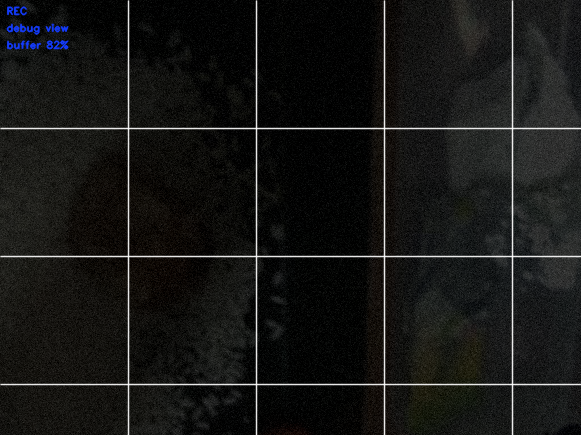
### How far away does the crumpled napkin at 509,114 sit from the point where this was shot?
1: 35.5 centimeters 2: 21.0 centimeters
1

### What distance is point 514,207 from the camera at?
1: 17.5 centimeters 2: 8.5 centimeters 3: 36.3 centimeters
3

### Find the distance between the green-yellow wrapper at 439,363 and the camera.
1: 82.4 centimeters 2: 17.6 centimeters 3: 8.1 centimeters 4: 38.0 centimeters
4

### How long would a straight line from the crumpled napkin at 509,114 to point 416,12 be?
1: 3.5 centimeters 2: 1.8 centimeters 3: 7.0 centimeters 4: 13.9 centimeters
3

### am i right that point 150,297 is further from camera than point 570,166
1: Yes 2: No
2

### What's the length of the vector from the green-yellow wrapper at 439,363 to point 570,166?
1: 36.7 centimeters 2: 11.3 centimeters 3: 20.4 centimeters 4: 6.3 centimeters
2

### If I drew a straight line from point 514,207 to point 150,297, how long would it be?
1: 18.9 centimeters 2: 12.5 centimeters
1

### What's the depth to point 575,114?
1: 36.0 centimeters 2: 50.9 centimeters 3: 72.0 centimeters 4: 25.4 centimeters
1

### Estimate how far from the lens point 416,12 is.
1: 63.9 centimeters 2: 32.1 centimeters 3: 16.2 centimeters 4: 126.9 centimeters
2

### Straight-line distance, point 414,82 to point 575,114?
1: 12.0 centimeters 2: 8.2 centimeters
2

